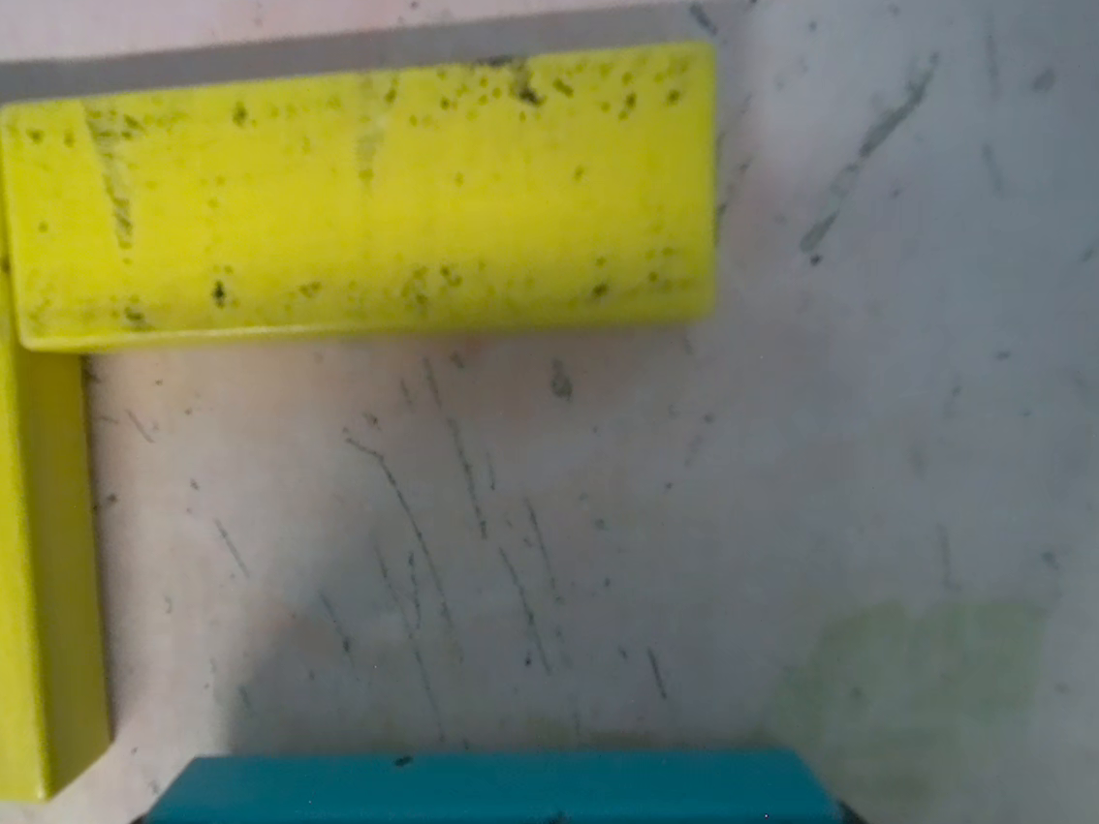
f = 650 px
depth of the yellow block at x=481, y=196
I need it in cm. Approximately 8.2 cm.
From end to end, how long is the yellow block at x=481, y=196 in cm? Approximately 9.1 cm.
